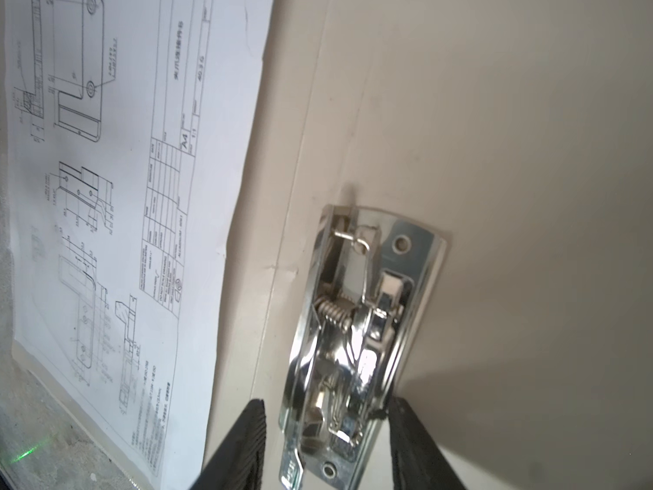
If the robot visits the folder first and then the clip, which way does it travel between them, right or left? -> Left
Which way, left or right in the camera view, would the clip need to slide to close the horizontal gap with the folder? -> Right
